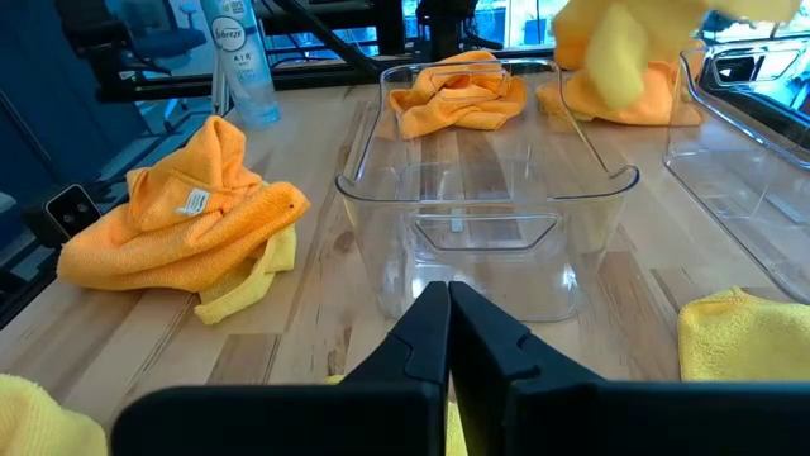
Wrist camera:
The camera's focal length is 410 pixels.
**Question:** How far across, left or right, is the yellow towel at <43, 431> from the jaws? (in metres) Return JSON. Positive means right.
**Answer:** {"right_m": -0.177}

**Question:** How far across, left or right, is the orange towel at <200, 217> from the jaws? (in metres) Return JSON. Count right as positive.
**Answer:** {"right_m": -0.171}

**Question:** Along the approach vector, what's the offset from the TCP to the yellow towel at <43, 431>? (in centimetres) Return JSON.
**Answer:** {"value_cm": 4.6}

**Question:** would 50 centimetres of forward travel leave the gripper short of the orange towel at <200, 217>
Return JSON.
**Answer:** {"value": false}

